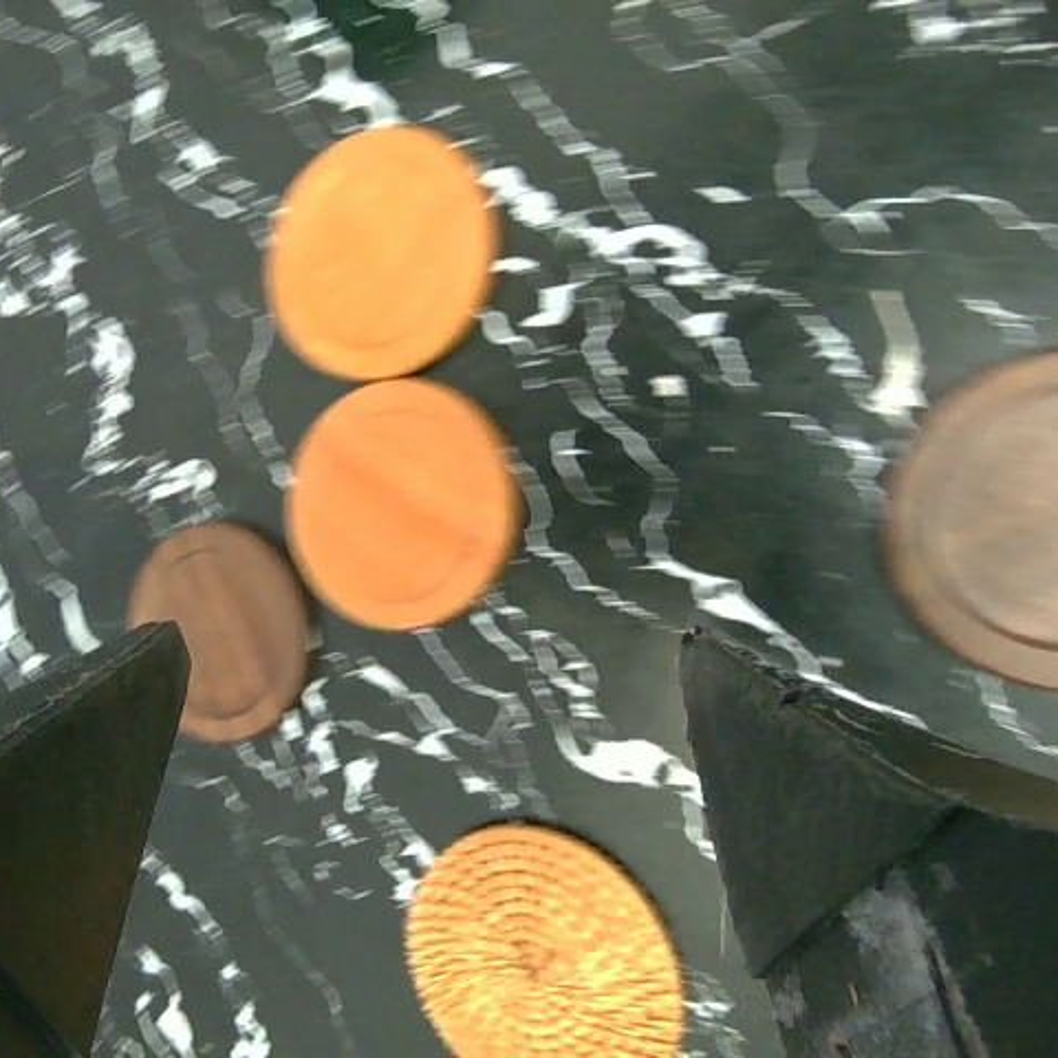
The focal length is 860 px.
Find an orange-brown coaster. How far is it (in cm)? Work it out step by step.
Pixel: (382, 252)
Edge pixels: (382, 126), (382, 378)
Size in pixels = 378 - 126 = 252 px
Real size: about 9.0 cm
Depth = focal length * real size / size in pixels = 860 * 9.0 / 252 = 30.7 cm
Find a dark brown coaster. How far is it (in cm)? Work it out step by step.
Pixel: (217, 578)
Edge pixels: (180, 535), (272, 723)
Size in pixels = sqrt((272 - 180)^2 + (723 - 535)^2) = 209 px
Real size: about 8.6 cm
Depth = focal length * real size / size in pixels = 860 * 8.6 / 209 = 35.4 cm
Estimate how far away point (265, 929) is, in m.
0.350
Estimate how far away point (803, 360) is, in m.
0.253
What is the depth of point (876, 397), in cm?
24.5
